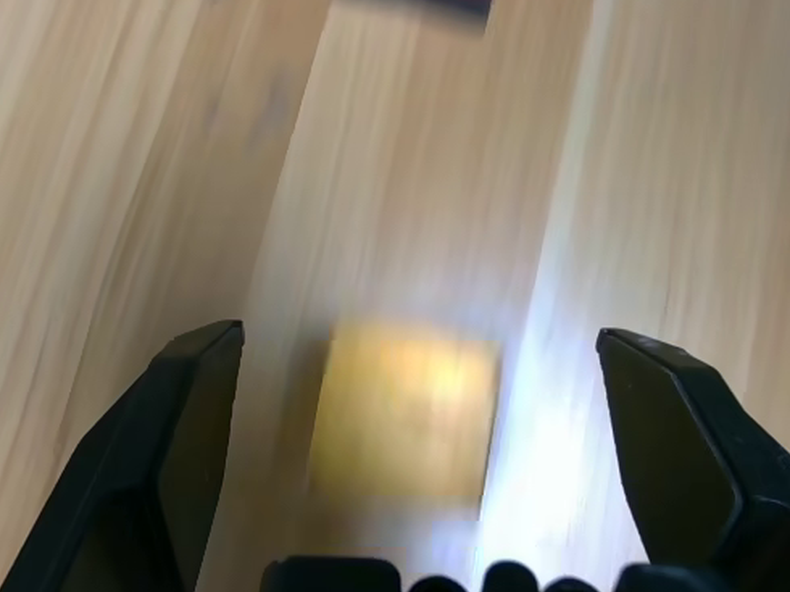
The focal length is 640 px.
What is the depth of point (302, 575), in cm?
6.3
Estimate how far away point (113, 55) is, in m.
0.18
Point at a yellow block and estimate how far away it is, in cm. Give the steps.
Location: (407, 396)
Edge pixels: (317, 405), (491, 431)
Size in pixels = √((491 − 317)² + (431 − 405)²) = 176 px
Real size ≈ 3.8 cm
Depth = focal length × real size ÷ size in pixels = 640 × 3.8 ÷ 176 = 13.8 cm
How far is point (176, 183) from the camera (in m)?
0.18
